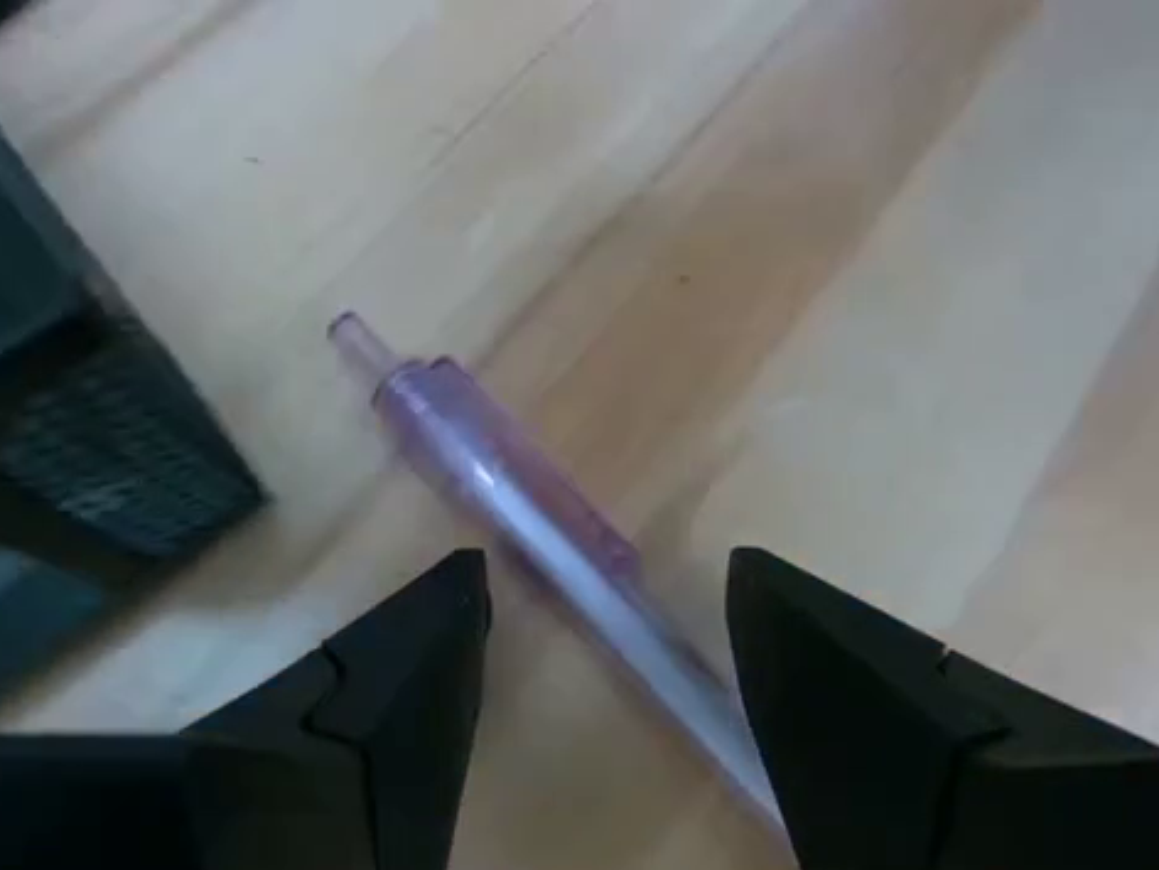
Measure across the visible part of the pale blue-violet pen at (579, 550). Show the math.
Actual size ~ 1.3 cm
Edges: (539, 588), (609, 523)
Size in pixels = sqrt((609 - 539)**2 + (588 - 523)**2) = 96 px
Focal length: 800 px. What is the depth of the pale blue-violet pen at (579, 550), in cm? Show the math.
Depth = focal length * actual size / size in pixels = 800 * 1.3 / 96 = 10.8 cm
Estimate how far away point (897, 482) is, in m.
0.11
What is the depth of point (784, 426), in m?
0.11
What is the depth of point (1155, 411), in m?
0.12
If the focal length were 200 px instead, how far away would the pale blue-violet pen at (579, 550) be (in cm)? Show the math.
Depth = focal length * actual size / size in pixels = 200 * 1.3 / 96 = 2.7 cm
